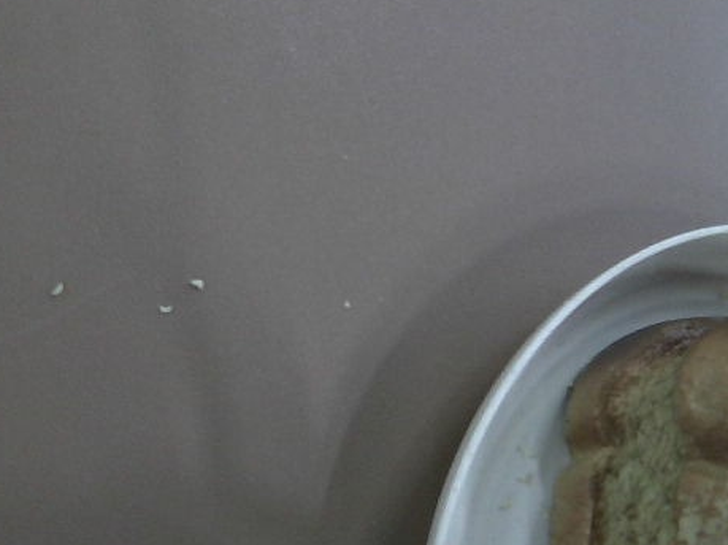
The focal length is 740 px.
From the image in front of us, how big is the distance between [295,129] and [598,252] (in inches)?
3.54

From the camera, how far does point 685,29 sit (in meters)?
0.22

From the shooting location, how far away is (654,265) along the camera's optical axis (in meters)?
0.18

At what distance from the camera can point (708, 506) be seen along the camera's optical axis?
14.5 centimetres

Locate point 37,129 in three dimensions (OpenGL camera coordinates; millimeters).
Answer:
(-68, 30, -158)

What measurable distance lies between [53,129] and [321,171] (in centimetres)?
5.9

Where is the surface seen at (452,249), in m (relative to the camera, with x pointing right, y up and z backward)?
(0.023, 0.006, -0.188)

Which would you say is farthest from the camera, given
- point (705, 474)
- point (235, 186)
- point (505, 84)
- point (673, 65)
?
point (673, 65)

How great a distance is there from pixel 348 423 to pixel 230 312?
0.04 metres

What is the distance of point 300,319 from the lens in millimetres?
172

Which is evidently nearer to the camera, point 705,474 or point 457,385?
point 705,474

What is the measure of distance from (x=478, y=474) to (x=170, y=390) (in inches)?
2.79

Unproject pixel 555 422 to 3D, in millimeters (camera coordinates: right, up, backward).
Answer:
(48, -38, -182)

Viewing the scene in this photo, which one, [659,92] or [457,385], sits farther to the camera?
[659,92]

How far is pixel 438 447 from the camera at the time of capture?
0.18 m

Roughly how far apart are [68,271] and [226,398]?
0.140 ft

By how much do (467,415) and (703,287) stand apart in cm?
7.4

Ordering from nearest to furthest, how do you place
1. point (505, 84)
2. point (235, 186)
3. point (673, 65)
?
point (235, 186)
point (505, 84)
point (673, 65)

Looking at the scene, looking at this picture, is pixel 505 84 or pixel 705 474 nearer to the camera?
pixel 705 474

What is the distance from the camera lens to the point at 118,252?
0.526 ft

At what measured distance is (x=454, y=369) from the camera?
0.605ft

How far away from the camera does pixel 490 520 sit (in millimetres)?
176

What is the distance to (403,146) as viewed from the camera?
186mm
